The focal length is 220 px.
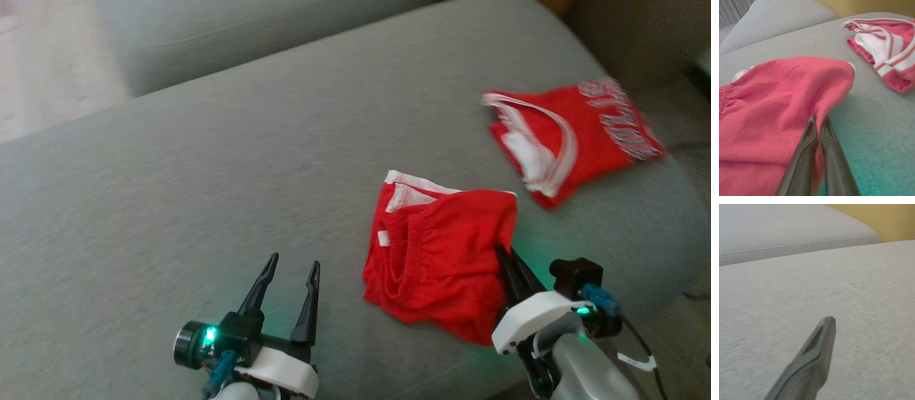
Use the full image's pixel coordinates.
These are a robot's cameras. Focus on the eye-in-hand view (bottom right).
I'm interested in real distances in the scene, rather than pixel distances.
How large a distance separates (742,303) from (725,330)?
0.045m

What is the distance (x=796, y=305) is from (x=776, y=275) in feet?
0.266

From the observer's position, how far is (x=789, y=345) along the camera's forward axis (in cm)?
20.0

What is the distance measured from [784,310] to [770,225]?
17.08 inches

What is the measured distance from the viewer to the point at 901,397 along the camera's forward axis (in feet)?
0.499

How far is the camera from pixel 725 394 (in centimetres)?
16.6

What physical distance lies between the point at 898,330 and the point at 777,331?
0.373ft

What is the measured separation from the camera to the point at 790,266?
0.344 meters

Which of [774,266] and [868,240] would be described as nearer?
[774,266]

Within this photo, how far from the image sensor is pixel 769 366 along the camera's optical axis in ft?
0.599

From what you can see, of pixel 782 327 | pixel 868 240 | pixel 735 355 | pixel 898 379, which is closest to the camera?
pixel 898 379

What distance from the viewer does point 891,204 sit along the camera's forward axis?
0.676 meters

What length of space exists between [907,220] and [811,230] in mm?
302

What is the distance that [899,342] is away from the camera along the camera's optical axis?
0.194 meters

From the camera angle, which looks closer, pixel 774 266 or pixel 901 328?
pixel 901 328

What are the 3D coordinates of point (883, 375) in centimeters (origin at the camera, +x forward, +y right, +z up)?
(16.7, 5.2, -5.9)

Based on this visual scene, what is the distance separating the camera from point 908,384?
160 mm

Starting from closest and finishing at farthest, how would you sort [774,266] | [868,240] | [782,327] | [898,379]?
[898,379], [782,327], [774,266], [868,240]

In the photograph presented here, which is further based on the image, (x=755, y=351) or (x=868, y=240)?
(x=868, y=240)

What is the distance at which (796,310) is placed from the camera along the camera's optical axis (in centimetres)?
24.0

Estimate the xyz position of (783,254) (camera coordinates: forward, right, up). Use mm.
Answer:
(569, -75, 114)

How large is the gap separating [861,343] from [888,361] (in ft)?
0.098

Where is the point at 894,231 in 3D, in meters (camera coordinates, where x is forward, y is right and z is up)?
(0.692, 0.251, 0.237)
